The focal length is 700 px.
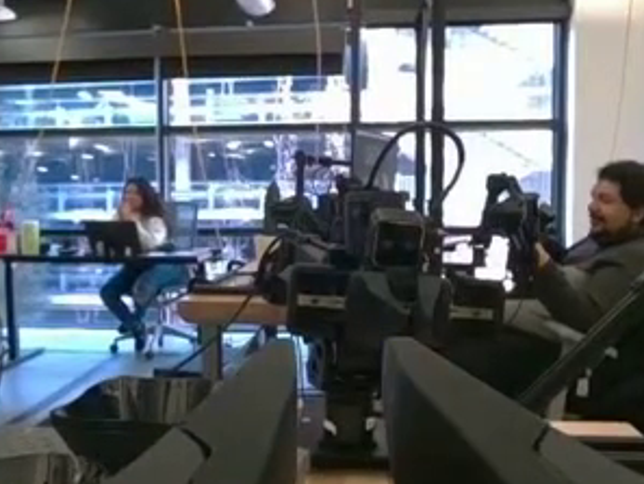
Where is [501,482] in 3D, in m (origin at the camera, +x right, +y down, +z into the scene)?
(0.016, 0.022, 0.065)

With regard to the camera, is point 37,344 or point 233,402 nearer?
point 233,402

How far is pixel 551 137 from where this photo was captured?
12.777 feet

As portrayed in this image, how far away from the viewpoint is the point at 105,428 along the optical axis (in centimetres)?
37.9

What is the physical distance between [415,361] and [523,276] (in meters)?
2.26

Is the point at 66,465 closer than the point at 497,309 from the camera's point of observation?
Yes

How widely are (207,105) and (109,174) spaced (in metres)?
0.73

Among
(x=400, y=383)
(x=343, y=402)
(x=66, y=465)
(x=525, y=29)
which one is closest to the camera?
(x=400, y=383)

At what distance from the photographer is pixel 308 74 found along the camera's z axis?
13.225 ft

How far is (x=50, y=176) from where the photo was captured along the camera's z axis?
13.914ft

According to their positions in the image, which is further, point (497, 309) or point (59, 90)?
point (59, 90)

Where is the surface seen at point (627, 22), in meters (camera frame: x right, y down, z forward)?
(1.575, -1.133, 3.733)

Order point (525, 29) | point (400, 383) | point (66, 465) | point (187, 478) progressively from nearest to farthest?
point (187, 478), point (400, 383), point (66, 465), point (525, 29)

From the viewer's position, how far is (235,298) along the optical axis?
2.02 m

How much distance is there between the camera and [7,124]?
4263 millimetres

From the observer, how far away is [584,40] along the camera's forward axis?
376.5 cm

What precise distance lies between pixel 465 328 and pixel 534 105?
3528mm

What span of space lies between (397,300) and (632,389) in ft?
5.77

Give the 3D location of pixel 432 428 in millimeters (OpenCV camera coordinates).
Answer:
(13, 22, 82)

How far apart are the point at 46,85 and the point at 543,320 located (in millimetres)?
3302

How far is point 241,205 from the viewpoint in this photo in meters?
4.12

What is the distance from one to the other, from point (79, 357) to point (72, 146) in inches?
50.40

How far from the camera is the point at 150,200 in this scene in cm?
393.1
